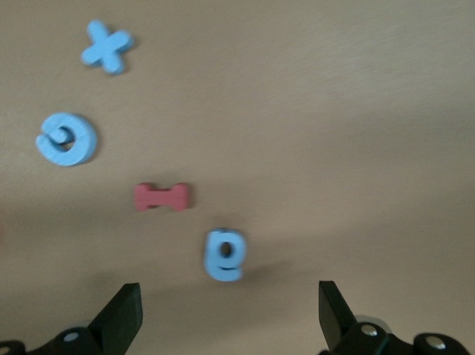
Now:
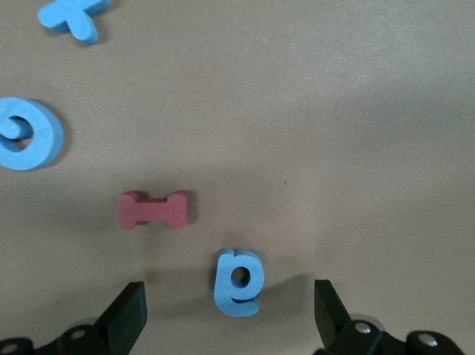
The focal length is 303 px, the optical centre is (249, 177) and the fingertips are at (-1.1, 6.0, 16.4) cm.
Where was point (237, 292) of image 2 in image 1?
[223, 261]
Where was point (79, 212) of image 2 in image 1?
[105, 197]
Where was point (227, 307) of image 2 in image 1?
[215, 273]
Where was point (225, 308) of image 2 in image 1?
[213, 274]
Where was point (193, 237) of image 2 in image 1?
[191, 218]
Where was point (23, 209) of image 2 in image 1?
[65, 195]
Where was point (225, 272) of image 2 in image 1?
[213, 246]
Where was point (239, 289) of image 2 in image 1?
[225, 259]
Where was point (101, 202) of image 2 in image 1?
[122, 190]
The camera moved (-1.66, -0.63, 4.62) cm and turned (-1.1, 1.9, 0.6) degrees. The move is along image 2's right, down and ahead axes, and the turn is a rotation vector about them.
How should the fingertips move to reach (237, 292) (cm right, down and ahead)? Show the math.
Same point in image 1: (223, 261)
Lens distortion: small
With the camera's turn undone = (223, 261) rotated by (1.1, -1.9, -0.6) degrees = (214, 255)
Parallax in y = 255 - 292 = -37 px
Pixels from centre = 255 - 177 = 78 px
Depth = (focal length * move down - pixels from centre * move ahead) / parallax = (303 * (-0.63) - 78 * 4.62) / (-37) = (-190.89 - 360.36) / (-37) = -551.25 / (-37) = 14.9 cm
Right of the camera = (x - centre x) * depth / focal length = (237 - 249) * 14.9 / 303 = -0.6 cm
Down from the camera = (y - centre y) * depth / focal length = (292 - 177) * 14.9 / 303 = 5.7 cm
From the fingertips = (right, down, depth) - fingertips = (-0.6, 5.7, 14.9) - (-1.1, 6.0, 16.4) = (0.5, -0.3, -1.5) cm
Between the fingers? yes
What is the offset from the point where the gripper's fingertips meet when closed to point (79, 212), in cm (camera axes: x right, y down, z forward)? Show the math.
Same point in image 1: (105, 197)
Lens distortion: small
With the camera's turn undone = (105, 197) rotated by (1.1, -1.9, -0.6) degrees = (93, 193)
Parallax in y = 193 - 212 = -19 px
Pixels from centre = 193 - 177 = 16 px
Depth = (focal length * move down - pixels from centre * move ahead) / parallax = (303 * (-0.63) - 16 * 4.62) / (-19) = (-190.89 - 73.92) / (-19) = -264.81 / (-19) = 13.9 cm
Right of the camera = (x - centre x) * depth / focal length = (79 - 249) * 13.9 / 303 = -7.8 cm
Down from the camera = (y - centre y) * depth / focal length = (212 - 177) * 13.9 / 303 = 1.6 cm
From the fingertips = (right, down, depth) - fingertips = (-7.8, 1.6, 13.9) - (-1.1, 6.0, 16.4) = (-6.7, -4.4, -2.5) cm
Between the fingers? no
